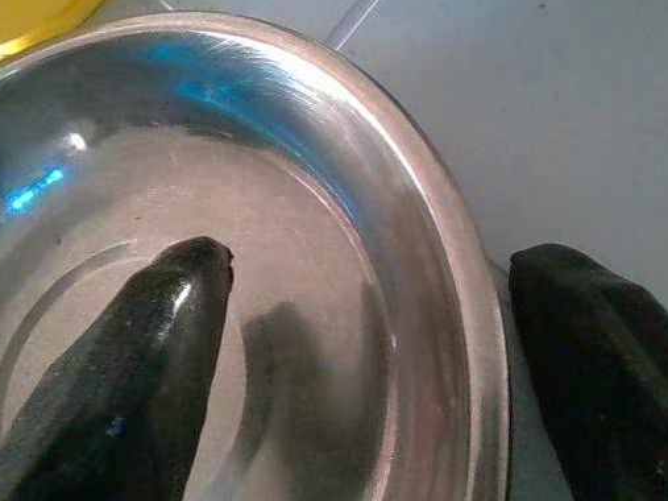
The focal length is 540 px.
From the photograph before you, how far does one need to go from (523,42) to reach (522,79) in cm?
1.1

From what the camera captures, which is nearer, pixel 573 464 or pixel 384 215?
pixel 573 464

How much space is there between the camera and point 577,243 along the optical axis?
0.343 feet

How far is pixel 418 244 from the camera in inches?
3.47

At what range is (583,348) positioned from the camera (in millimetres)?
74

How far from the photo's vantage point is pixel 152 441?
64 mm

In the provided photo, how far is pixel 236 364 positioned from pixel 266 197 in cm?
3.9

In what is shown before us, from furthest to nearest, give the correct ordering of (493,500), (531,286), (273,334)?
(273,334)
(531,286)
(493,500)

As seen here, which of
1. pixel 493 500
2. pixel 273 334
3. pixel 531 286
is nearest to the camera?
pixel 493 500

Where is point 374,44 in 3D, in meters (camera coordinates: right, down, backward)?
(0.010, -0.054, -0.137)

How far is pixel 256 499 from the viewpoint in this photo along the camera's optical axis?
0.102m

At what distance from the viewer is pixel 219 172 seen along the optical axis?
0.132 meters

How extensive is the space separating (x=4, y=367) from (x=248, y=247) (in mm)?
71

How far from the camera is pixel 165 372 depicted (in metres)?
0.066

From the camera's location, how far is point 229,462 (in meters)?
0.106

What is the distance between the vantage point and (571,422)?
3.11 inches

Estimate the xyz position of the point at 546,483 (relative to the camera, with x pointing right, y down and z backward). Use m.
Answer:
(0.033, 0.036, -0.087)

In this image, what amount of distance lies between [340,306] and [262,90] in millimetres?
50

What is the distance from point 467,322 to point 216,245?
49 millimetres

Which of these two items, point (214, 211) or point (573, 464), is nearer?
point (573, 464)

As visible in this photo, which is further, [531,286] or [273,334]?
[273,334]

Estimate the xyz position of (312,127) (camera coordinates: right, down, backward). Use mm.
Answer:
(-5, -26, -110)

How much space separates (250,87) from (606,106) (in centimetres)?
7.8
